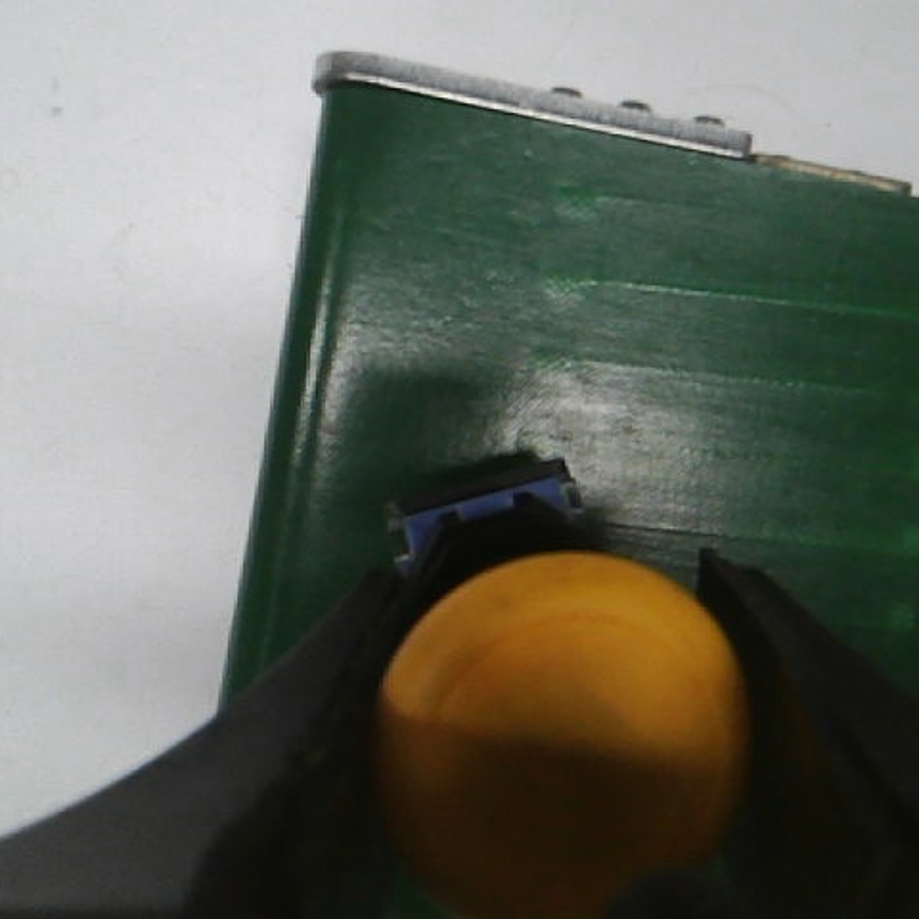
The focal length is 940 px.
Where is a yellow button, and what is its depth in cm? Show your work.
Position in the image: (561, 709)
Edges: (376, 735), (747, 735)
Size in pixels = 747 - 376 = 371 px
Actual size ≈ 3.9 cm
Depth = focal length × actual size / size in pixels = 940 × 3.9 / 371 = 9.9 cm
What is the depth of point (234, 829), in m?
0.065
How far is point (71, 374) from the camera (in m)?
0.228
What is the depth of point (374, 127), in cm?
16.8
